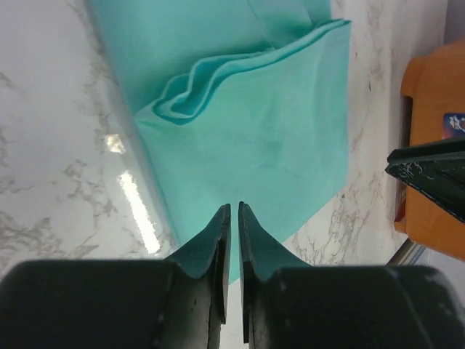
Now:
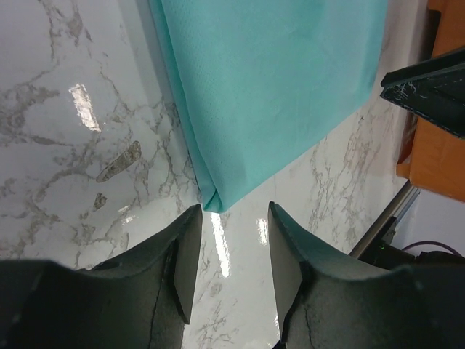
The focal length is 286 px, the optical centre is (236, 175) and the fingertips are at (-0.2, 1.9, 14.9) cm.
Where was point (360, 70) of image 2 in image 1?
[327, 172]
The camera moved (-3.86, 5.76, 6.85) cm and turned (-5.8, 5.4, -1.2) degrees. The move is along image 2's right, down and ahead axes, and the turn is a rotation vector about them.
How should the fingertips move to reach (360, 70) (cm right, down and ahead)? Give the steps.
In image 1: (327, 172)
Lens distortion: small
Without the rotation = (327, 172) rotated by (5.8, -5.4, 1.2) degrees = (299, 145)
Disparity in y = 145 - 70 = 75 px
Pixels from centre = 145 - 175 = -30 px
Depth = (focal length · move down - pixels from centre · move ahead) / disparity = (286 · 5.76 - (-30) · 6.85) / 75 = (1647.36 - (-205.5)) / 75 = 1852.86 / 75 = 24.7 cm
Right of the camera = (x - centre x) · depth / focal length = (360 - 236) · 24.7 / 286 = 10.7 cm
Down from the camera = (y - centre y) · depth / focal length = (70 - 175) · 24.7 / 286 = -9.1 cm
From the fingertips = (right, down, depth) - fingertips = (10.7, -9.1, 24.7) - (-0.2, 1.9, 14.9) = (10.9, -11.0, 9.8) cm
Between the fingers? no
